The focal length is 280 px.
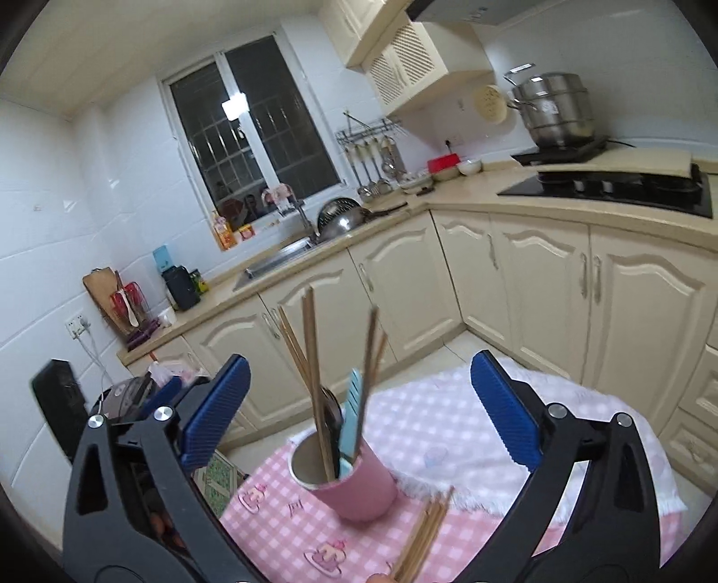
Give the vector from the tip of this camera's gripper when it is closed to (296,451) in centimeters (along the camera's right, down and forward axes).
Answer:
(-6.7, 14.3, 10.8)

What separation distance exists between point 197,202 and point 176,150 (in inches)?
14.86

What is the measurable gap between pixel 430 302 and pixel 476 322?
267mm

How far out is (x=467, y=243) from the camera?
3.565 feet

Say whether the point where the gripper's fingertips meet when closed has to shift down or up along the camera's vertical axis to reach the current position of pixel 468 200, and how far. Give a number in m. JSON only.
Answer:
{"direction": "up", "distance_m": 0.324}

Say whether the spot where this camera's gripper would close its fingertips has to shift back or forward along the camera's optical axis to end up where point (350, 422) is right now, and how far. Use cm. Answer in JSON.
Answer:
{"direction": "forward", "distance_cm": 9.1}

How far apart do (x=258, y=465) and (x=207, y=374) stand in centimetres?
54.0

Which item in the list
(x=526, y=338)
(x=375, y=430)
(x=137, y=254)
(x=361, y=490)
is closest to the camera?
(x=361, y=490)

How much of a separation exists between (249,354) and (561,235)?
4.174 ft

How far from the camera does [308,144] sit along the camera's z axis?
1.621 meters

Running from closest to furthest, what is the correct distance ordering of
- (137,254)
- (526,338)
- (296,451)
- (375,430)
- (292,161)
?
1. (296,451)
2. (375,430)
3. (526,338)
4. (137,254)
5. (292,161)

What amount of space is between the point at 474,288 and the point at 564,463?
125.0 cm

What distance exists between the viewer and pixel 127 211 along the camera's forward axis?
119.3 cm

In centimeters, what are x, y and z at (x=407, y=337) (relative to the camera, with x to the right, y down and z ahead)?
(23.4, 31.2, 137.9)

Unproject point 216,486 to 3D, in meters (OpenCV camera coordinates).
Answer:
(-0.569, 0.824, 0.736)

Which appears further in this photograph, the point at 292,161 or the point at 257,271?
the point at 292,161

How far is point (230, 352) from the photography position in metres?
1.122

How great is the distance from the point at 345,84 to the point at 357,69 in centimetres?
15.6

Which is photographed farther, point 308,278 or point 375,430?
point 308,278

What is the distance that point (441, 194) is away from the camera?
126.9cm

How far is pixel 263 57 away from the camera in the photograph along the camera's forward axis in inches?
53.28

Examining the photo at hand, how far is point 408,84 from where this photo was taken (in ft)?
3.971

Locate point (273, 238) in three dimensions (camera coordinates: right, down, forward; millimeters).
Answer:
(-539, -230, 1618)

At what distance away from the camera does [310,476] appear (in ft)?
0.744

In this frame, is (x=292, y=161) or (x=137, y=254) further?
(x=292, y=161)

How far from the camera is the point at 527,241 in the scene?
0.752 m

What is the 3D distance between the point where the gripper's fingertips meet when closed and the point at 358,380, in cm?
9.9
